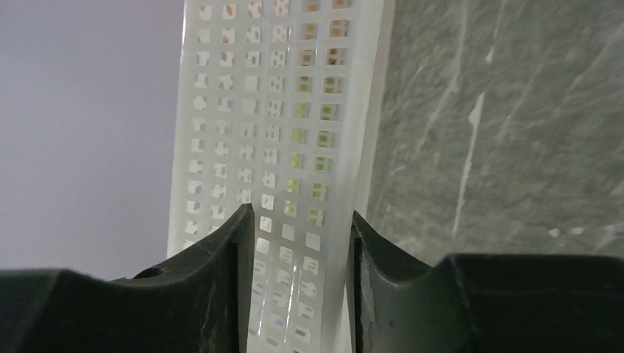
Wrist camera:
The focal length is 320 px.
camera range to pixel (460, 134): 22.6 cm.
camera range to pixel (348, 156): 12.5 cm.
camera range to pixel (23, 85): 58.5 cm.
